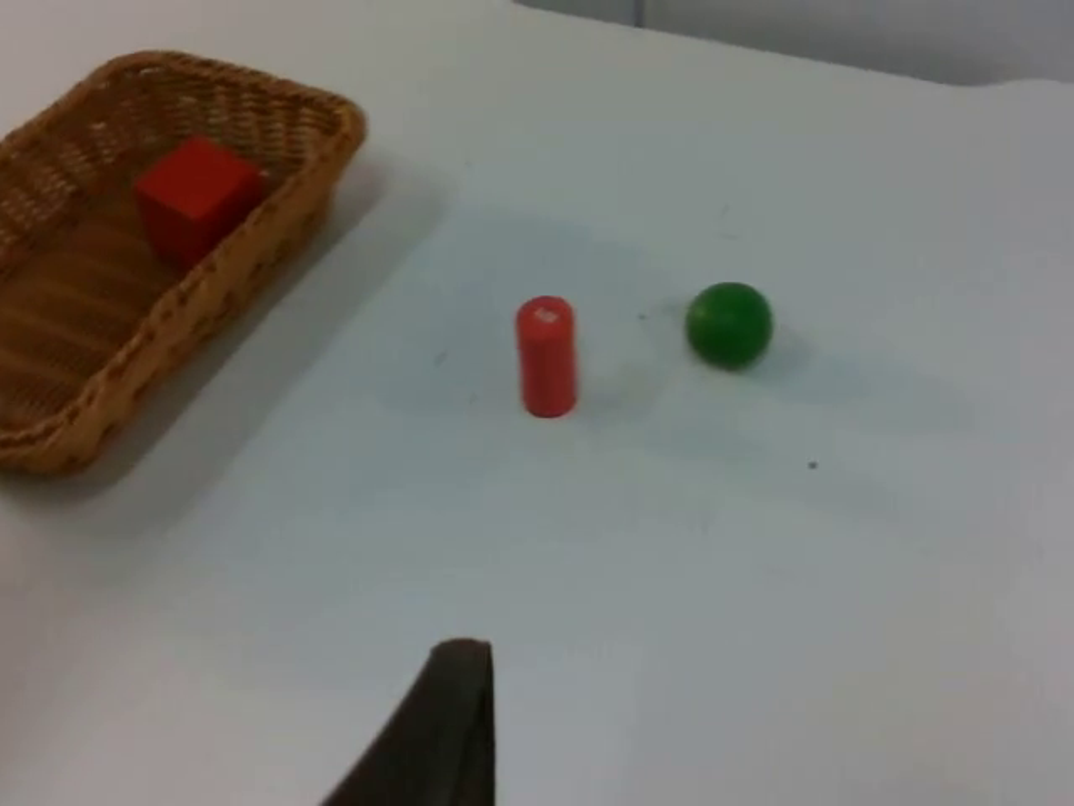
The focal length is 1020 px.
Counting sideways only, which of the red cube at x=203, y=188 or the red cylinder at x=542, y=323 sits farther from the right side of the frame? the red cube
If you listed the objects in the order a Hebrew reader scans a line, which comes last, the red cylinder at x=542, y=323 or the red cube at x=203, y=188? the red cube
